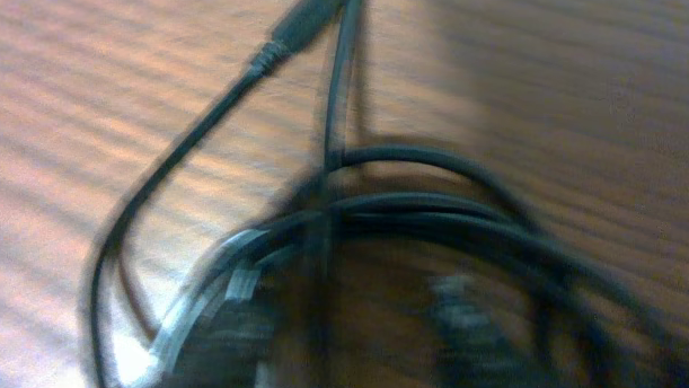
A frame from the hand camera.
Measured from the camera, pixel (299, 199) is 4 in away.
The estimated depth of pixel (170, 341) from the camera is 4 in.
Going straight from pixel (559, 200) to pixel (73, 206) covers 5 in.
Pixel (553, 255) sits 4 in from the camera.
Pixel (170, 341) lies at a distance from pixel (179, 12) of about 4 in.
Measured from the camera, pixel (559, 200) is 4 in away.
